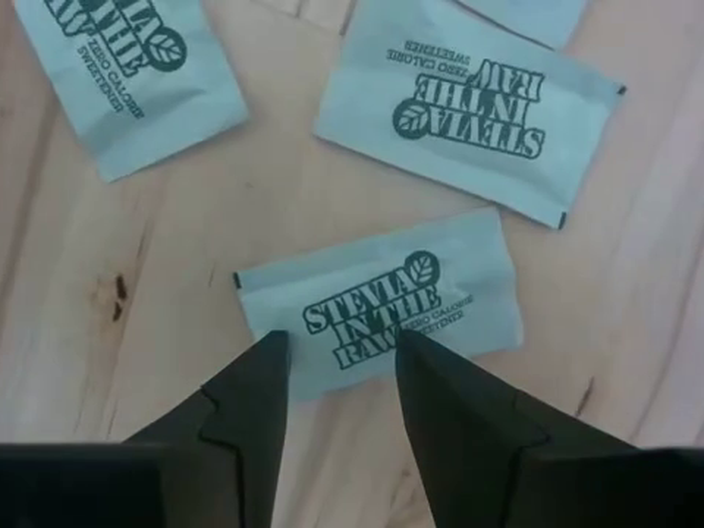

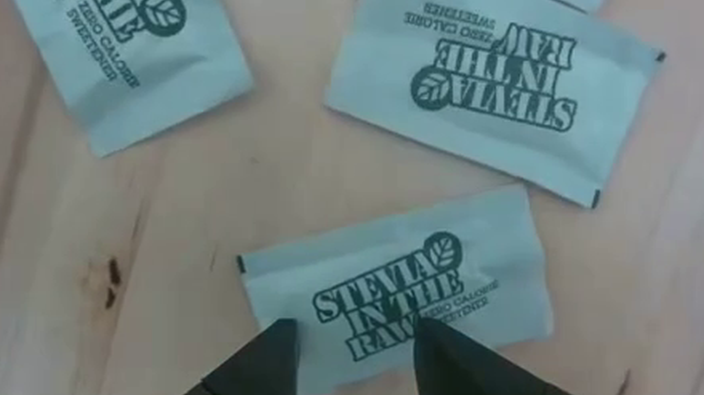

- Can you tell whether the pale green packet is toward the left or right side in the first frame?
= left
